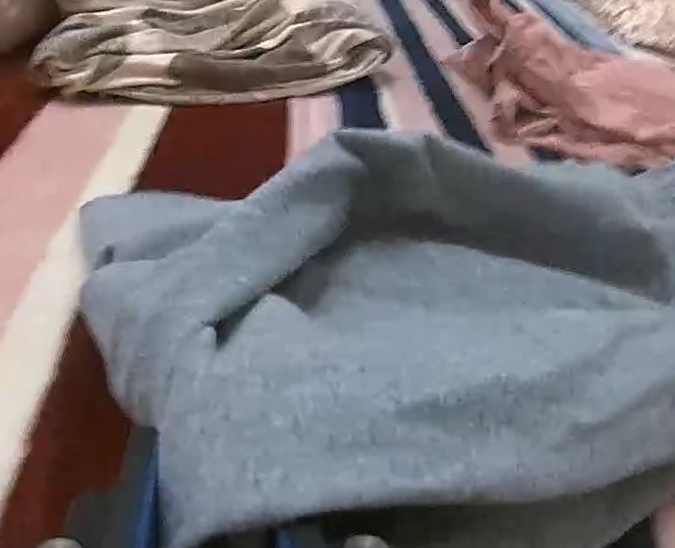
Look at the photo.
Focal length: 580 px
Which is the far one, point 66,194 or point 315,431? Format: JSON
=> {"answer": "point 66,194"}
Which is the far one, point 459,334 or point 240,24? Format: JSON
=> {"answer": "point 240,24"}
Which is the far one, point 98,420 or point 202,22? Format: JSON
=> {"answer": "point 202,22"}
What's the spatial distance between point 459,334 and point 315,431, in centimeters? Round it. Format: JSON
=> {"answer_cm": 6}
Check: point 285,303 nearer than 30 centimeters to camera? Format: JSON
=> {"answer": true}
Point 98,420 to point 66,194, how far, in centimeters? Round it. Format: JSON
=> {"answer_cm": 13}
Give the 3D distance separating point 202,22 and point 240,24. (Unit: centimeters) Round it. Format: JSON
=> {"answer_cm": 3}
